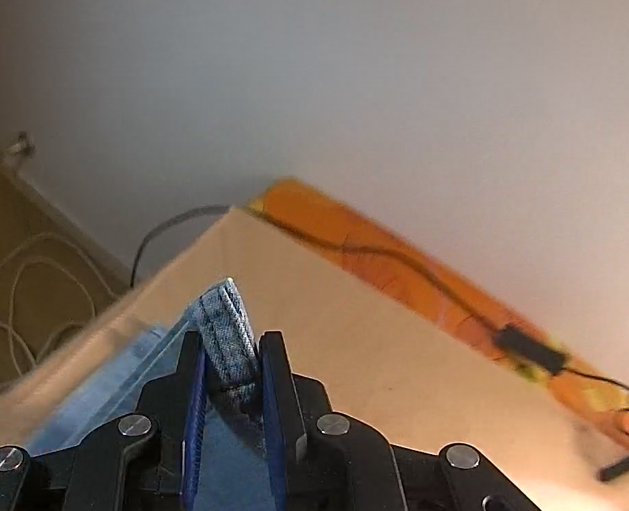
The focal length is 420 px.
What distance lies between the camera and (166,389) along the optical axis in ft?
0.297

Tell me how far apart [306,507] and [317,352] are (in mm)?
204

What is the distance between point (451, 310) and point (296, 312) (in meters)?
0.148

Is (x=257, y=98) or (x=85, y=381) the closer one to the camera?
(x=85, y=381)

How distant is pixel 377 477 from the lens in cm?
6.7

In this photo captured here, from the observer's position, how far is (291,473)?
0.071m

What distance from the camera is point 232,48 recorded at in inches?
14.07

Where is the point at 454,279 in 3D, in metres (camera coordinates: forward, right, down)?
(0.382, 0.132, 0.023)

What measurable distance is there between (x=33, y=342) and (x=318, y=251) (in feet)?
1.559

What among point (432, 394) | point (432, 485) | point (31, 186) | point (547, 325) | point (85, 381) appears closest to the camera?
point (432, 485)

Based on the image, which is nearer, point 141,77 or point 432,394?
point 432,394

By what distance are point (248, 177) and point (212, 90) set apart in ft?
0.326

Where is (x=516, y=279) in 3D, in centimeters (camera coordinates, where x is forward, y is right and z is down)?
(35.8, 18.8, 2.3)

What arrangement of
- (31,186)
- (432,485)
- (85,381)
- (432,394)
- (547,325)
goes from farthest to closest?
(31,186) > (547,325) > (432,394) > (85,381) > (432,485)

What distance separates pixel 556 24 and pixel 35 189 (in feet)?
2.728

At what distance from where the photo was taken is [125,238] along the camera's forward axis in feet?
1.998

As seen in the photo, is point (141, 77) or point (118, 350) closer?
point (118, 350)

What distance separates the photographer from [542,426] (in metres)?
0.294

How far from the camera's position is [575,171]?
28.6 cm

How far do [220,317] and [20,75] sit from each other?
26.10 inches

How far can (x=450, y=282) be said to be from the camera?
1.239 ft

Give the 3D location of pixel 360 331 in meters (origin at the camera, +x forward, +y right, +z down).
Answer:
(0.299, 0.034, 0.054)

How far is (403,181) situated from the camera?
1.186 feet
